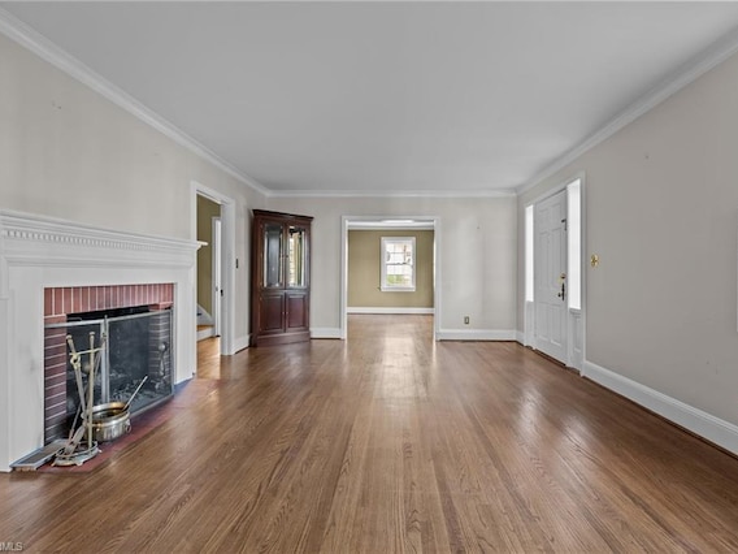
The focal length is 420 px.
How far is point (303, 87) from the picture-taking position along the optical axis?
319cm

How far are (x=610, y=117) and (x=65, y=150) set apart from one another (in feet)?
14.1

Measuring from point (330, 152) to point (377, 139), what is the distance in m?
0.73

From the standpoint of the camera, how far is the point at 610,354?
154 inches

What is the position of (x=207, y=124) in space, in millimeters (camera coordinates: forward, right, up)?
(4013, -1527, 1447)

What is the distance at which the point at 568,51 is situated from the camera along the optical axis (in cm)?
259

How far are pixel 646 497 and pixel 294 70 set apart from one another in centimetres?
327

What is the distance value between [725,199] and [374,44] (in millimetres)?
2376

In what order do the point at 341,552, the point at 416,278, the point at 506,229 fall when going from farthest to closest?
the point at 416,278
the point at 506,229
the point at 341,552

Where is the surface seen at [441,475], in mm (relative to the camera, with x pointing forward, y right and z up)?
(2228, 389, -1062)

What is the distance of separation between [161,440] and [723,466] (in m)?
3.39

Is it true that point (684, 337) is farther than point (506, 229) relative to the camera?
No

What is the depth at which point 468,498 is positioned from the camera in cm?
199

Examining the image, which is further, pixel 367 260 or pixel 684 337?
pixel 367 260

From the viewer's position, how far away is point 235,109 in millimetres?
3658

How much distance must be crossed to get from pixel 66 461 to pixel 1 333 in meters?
0.79

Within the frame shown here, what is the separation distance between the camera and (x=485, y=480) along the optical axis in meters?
2.17

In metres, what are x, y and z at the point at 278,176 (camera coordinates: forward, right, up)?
(6.09, -1.30, 1.46)

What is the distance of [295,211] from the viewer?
7.23m

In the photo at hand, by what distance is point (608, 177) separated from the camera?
12.9 feet

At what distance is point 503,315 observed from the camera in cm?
699

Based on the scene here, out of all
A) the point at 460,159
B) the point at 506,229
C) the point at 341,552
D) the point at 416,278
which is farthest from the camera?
the point at 416,278

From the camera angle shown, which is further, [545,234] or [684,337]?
[545,234]
